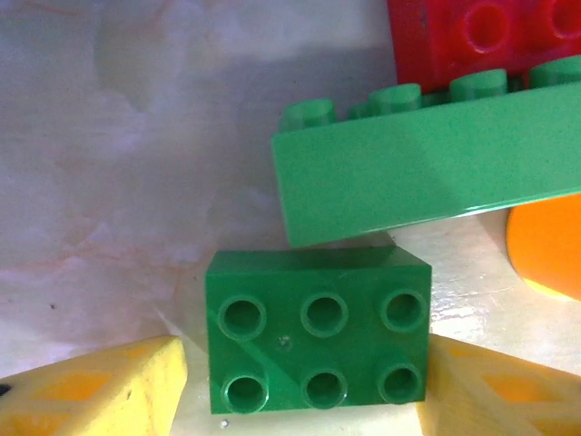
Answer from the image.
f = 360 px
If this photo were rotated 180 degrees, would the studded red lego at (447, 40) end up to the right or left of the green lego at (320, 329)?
left

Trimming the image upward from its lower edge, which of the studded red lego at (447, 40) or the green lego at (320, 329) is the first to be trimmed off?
the green lego

